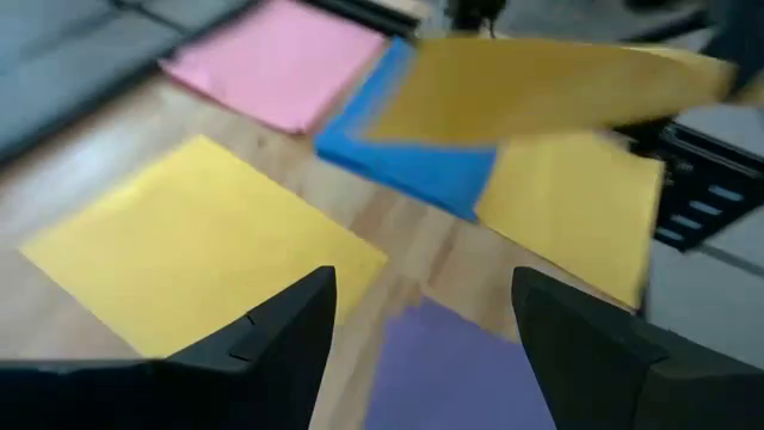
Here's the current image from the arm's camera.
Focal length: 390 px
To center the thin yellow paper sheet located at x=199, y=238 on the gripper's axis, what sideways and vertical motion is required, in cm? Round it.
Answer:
22 cm left, 11 cm down
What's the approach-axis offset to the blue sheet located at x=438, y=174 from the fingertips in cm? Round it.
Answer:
44 cm
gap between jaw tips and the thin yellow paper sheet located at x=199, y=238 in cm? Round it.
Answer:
38 cm
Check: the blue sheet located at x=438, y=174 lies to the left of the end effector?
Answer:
no
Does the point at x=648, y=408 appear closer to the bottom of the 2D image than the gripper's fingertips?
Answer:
yes
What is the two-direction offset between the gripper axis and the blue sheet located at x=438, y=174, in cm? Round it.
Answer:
6 cm right, 7 cm down
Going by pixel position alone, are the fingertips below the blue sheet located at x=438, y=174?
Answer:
yes
